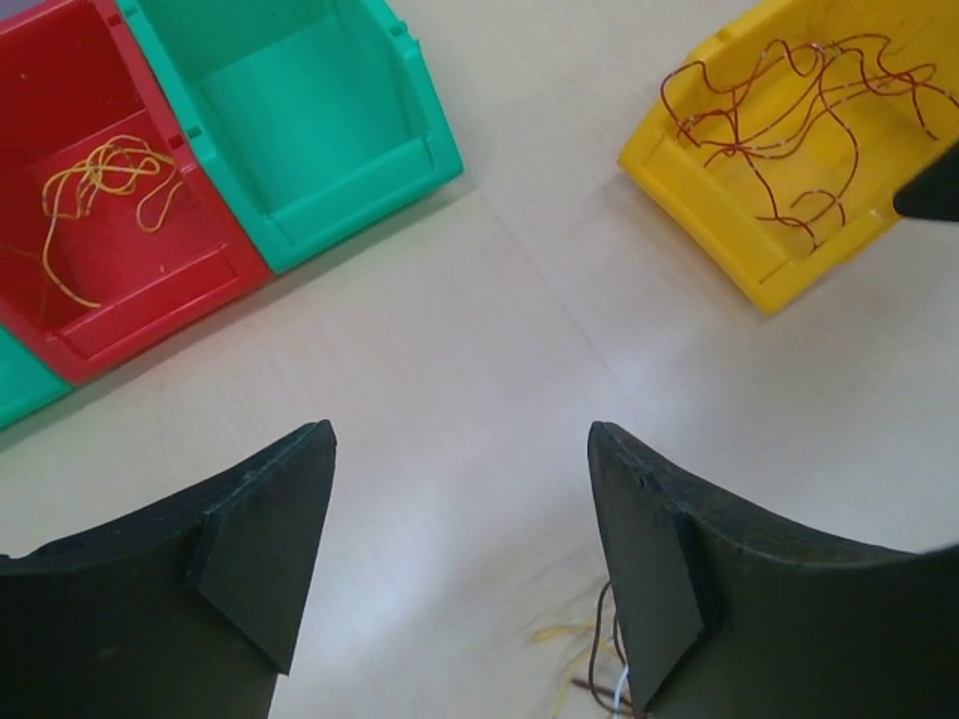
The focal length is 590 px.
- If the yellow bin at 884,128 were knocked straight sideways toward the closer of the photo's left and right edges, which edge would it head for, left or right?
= right
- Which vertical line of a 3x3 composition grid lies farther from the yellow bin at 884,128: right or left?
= left
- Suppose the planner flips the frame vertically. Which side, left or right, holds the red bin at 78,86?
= left
